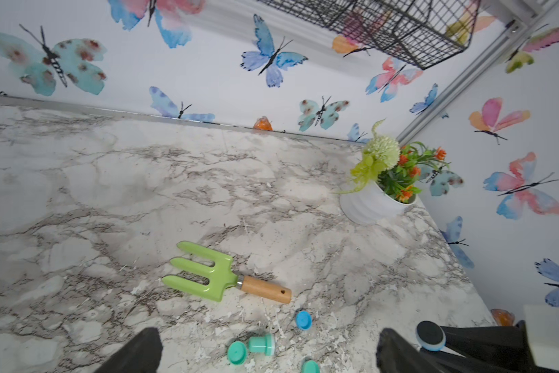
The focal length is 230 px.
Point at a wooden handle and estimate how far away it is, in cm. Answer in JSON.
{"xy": [254, 286], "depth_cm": 34.6}
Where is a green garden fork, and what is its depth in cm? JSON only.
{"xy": [223, 279], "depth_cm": 35.1}
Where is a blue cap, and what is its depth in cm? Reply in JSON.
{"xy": [304, 320], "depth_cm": 37.2}
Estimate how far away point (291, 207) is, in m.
0.484
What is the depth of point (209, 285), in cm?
33.8
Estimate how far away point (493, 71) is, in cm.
59.3
